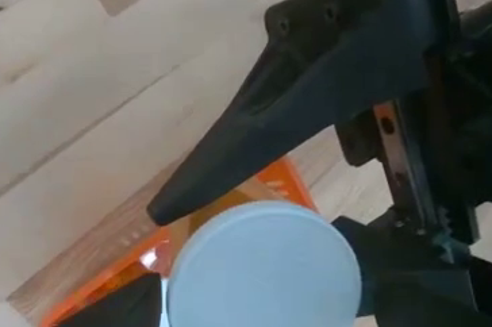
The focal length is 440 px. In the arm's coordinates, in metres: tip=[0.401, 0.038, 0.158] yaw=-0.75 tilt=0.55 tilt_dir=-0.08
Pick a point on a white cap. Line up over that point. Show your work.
White cap: pixel (266, 273)
Where the gripper would land: (270, 288)
Offset right in the image ≈ -0.005 m
Offset up in the image ≈ 0.006 m
Image right, in the arm's axes = (cos(yaw), sin(yaw)) = (cos(-0.75), sin(-0.75)) = (0.732, -0.682)
Image up, in the arm's axes = (-sin(yaw), cos(yaw)) = (0.682, 0.732)
Move = offset right × image right + offset up × image up = -0.005 × (0.732, -0.682) + 0.006 × (0.682, 0.732) = (0.000, 0.008) m
Goal = tip + move = (0.401, 0.038) + (0.000, 0.008) = (0.401, 0.046) m
Length of the move = √(0.000² + 0.008²) = 0.008 m
Lined up before moving (within 0.02 m)? 0.008 < 0.02, so yes
